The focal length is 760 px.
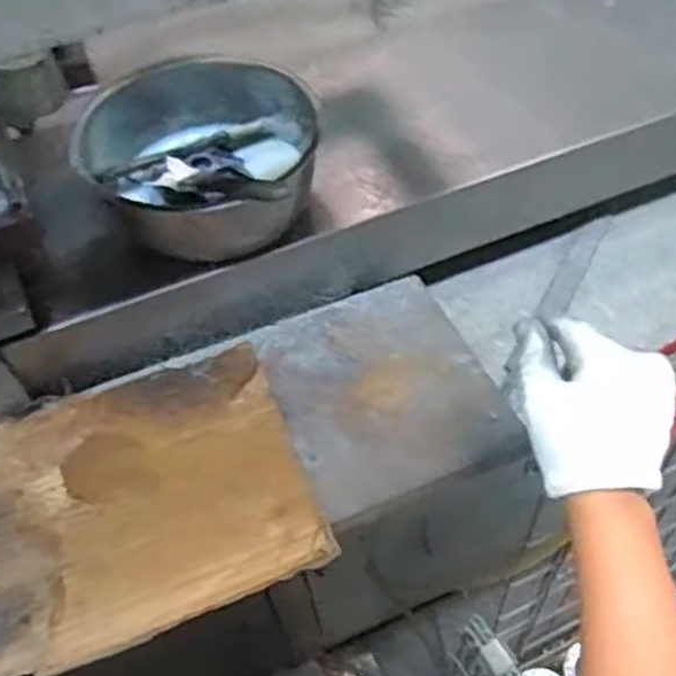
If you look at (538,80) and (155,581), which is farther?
(538,80)

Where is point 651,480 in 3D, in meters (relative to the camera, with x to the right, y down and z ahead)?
(0.195, 0.089, 0.454)

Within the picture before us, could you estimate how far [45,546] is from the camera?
53.2 centimetres

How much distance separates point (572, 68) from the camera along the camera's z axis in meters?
0.79

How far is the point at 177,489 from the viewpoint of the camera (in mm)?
556

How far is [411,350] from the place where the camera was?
631 millimetres

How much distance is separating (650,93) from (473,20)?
8.71 inches

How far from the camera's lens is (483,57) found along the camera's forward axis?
2.677 ft

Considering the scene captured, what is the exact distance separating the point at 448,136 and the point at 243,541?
417mm

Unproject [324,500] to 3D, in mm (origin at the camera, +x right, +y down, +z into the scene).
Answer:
(-9, 119, 540)

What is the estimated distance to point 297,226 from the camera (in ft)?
2.10

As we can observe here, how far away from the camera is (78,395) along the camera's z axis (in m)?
0.62

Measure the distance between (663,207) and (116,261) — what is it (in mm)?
548

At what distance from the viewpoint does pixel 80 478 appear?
567mm

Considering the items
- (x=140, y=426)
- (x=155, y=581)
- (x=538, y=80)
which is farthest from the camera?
(x=538, y=80)

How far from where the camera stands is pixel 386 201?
67.0 cm

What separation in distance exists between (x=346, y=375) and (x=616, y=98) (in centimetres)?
39.4

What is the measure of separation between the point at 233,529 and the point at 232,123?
353 millimetres

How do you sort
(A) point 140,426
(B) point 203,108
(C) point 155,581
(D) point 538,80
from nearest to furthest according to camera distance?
(C) point 155,581 → (A) point 140,426 → (B) point 203,108 → (D) point 538,80

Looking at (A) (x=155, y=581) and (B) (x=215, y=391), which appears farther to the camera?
(B) (x=215, y=391)

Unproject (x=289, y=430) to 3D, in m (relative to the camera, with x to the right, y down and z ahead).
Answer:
(-0.036, 0.073, 0.582)

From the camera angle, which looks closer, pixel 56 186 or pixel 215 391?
pixel 215 391

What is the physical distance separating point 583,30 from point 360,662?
2.980 feet
